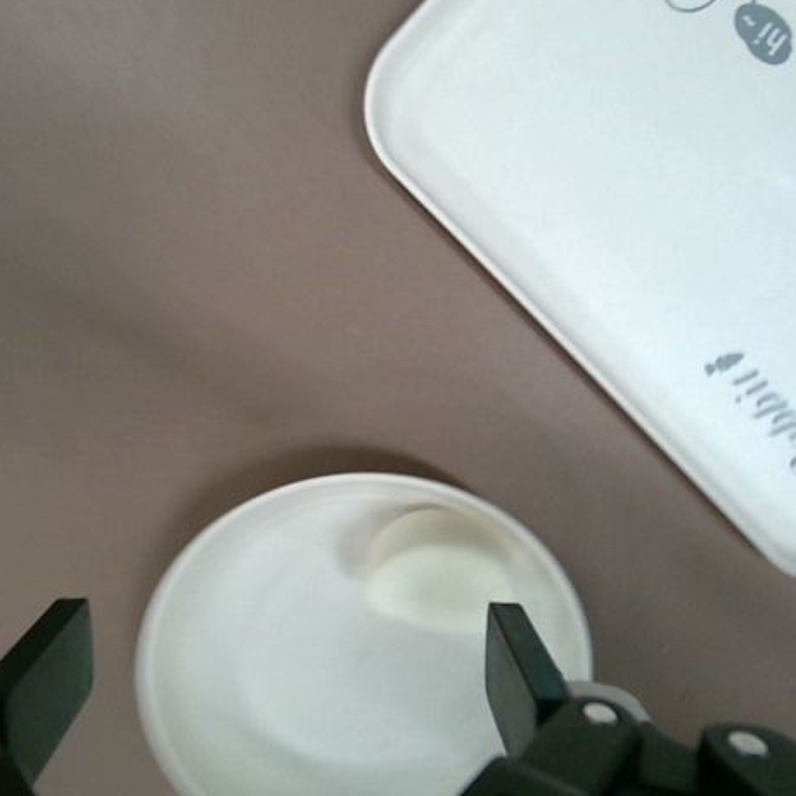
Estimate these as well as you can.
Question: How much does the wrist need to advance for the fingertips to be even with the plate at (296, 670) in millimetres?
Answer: 139 mm forward.

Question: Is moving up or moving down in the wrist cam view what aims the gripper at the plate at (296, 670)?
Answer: Shift down.

